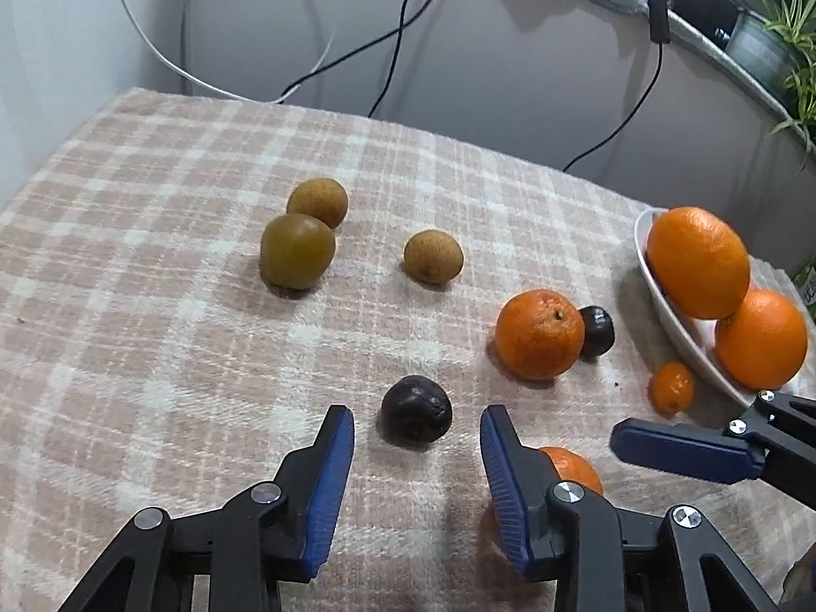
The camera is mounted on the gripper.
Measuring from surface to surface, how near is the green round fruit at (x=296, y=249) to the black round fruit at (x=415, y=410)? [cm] 5.5
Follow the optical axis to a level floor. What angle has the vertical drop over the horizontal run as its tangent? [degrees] 49
